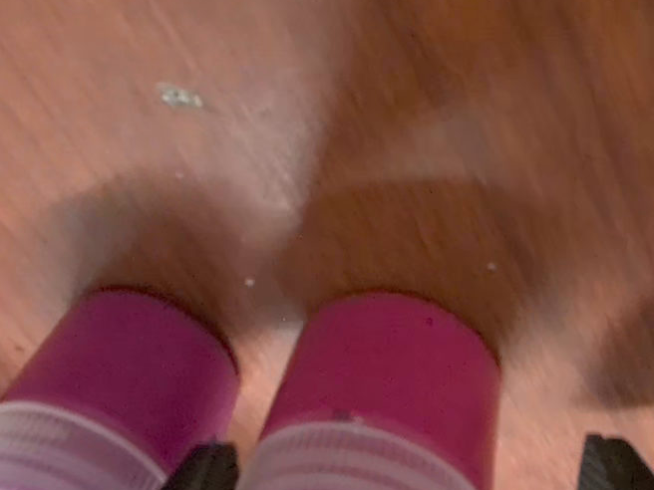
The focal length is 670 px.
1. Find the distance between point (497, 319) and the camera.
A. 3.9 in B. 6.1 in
A. 3.9 in
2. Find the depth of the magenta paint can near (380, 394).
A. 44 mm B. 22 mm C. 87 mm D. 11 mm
C. 87 mm
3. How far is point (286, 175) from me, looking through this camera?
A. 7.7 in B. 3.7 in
B. 3.7 in
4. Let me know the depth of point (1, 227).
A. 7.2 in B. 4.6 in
B. 4.6 in
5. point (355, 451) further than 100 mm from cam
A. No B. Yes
A. No
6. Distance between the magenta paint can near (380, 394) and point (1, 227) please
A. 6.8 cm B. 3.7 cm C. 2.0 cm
A. 6.8 cm
